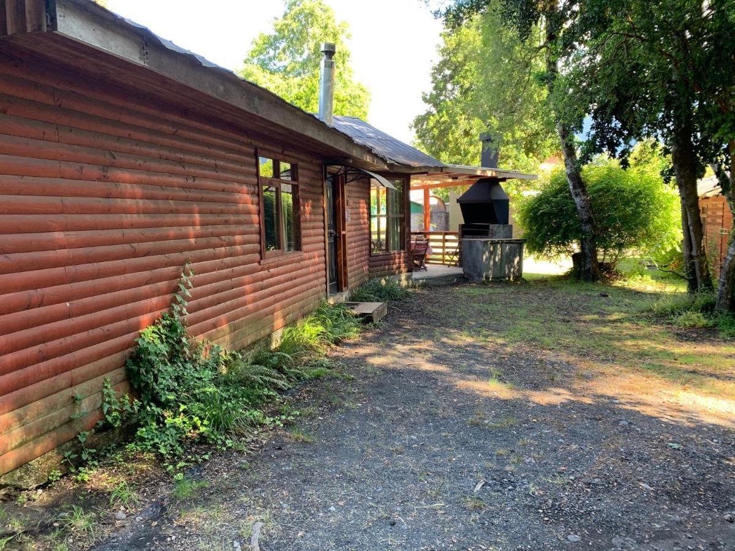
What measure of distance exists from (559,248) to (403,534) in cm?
1283

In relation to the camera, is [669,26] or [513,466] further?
[669,26]

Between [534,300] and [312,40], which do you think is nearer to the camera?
[534,300]

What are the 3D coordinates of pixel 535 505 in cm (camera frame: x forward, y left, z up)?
(298, -105, -143)

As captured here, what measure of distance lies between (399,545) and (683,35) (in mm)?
7375

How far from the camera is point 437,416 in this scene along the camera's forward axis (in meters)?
4.46

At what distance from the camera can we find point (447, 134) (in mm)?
30250

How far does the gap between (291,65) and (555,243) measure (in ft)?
81.3

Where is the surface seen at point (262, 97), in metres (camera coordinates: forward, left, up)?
(4.40, 0.97, 1.64)

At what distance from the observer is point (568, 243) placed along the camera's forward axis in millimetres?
13477

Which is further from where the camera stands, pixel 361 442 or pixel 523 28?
pixel 523 28

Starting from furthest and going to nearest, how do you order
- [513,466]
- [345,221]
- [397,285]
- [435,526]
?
[397,285] > [345,221] > [513,466] > [435,526]

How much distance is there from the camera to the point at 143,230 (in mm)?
3873

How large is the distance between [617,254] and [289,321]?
34.3 feet

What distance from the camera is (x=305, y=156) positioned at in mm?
7551

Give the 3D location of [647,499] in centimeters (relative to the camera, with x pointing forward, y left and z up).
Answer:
(303, -178, -142)

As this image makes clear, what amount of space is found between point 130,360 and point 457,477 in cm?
259

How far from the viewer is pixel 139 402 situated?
3.67 meters

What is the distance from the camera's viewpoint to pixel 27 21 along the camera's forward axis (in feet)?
7.15

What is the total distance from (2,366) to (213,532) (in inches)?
58.9

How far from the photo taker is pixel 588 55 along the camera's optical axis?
7.82 metres

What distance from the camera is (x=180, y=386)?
395 cm

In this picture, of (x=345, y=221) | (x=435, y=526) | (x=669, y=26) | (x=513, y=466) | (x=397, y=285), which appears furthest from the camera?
(x=397, y=285)
